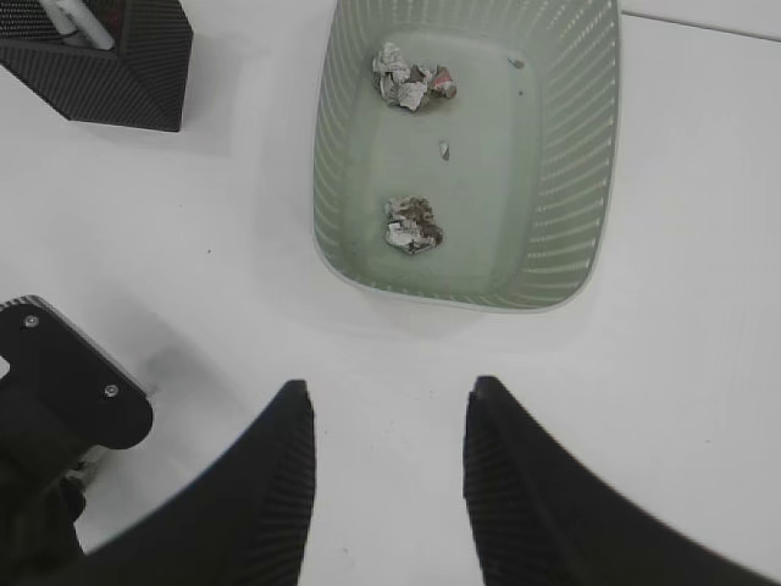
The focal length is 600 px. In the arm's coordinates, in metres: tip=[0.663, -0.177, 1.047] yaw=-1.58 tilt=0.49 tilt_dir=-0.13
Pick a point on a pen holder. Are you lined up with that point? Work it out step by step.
Pen holder: pixel (131, 84)
Going straight down, the gripper lands at: (355, 332)
Offset right in the picture ≈ -0.119 m
Offset up in the picture ≈ 0.136 m
Picture right, in the arm's axes = (cos(yaw), sin(yaw)) = (cos(-1.58), sin(-1.58)) = (-0.009, -1.000)
Picture up, in the arm's axes = (-sin(yaw), cos(yaw)) = (1.000, -0.009)
Move = offset right × picture right + offset up × picture up = -0.119 × (-0.009, -1.000) + 0.136 × (1.000, -0.009) = (0.137, 0.118) m
New position = tip + move = (0.663, -0.177) + (0.137, 0.118) = (0.800, -0.059) m
Length of the move = √(0.137² + 0.118²) = 0.181 m
Lined up (within 0.02 m)? 0.181 ≥ 0.02, so no
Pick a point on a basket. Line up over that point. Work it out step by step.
Basket: pixel (519, 195)
Going straight down, the gripper lands at: (355, 332)
Offset right in the picture ≈ 0.110 m
Offset up in the picture ≈ 0.089 m
Picture right, in the arm's axes = (cos(yaw), sin(yaw)) = (cos(-1.58), sin(-1.58)) = (-0.009, -1.000)
Picture up, in the arm's axes = (-sin(yaw), cos(yaw)) = (1.000, -0.009)
Move = offset right × picture right + offset up × picture up = 0.110 × (-0.009, -1.000) + 0.089 × (1.000, -0.009) = (0.088, -0.111) m
New position = tip + move = (0.663, -0.177) + (0.088, -0.111) = (0.751, -0.288) m
Length of the move = √(0.088² + (-0.111)²) = 0.142 m
Already lined up (within 0.02 m)? 0.142 ≥ 0.02, so no
